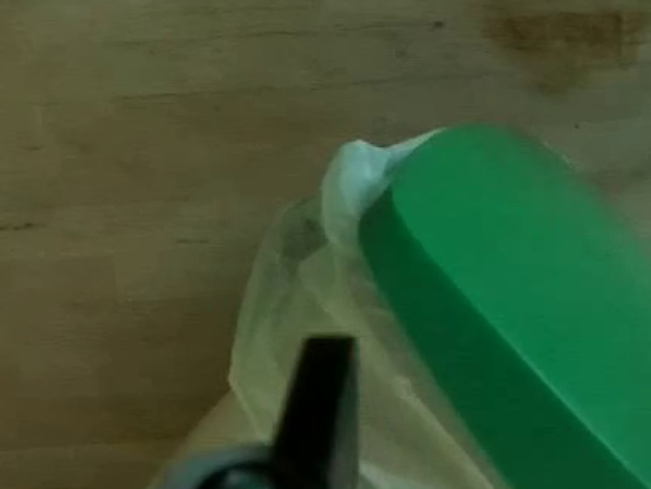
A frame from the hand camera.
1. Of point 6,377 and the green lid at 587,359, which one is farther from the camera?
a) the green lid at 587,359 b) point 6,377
b
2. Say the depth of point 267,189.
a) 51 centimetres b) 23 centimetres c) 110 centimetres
a
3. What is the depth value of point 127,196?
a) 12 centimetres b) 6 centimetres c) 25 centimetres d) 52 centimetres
d
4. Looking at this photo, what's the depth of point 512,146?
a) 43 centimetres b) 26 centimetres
a
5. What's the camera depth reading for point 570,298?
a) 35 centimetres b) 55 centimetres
a
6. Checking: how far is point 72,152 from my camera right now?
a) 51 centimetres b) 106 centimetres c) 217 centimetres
a
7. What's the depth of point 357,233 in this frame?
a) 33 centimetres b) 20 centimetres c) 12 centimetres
a
